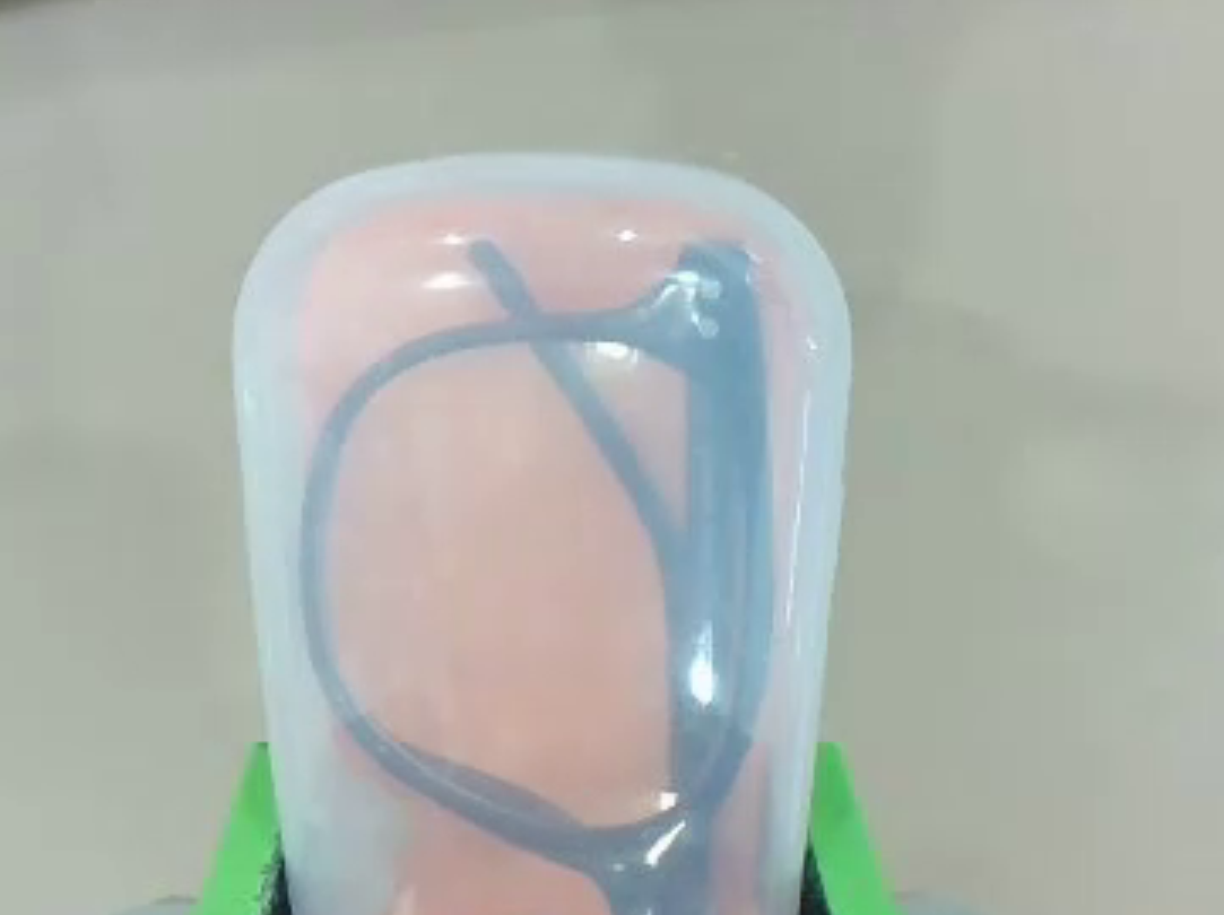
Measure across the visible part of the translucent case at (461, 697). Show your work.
Actual span ≈ 5.6 cm
Opposite edges: (267, 700), (823, 692)
Apparent span = sqrt((823 - 267)^2 + (700 - 692)^2) = 556 px
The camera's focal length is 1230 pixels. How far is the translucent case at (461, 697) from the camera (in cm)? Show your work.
Depth = focal length * actual span / apparent span = 1230 * 5.6 / 556 = 12.4 cm
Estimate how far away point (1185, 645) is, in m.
0.330
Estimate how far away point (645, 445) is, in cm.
11.6
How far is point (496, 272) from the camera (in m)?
0.112
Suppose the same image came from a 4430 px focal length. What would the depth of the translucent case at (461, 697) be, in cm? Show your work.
Depth = focal length * actual span / apparent span = 4430 * 5.6 / 556 = 44.6 cm
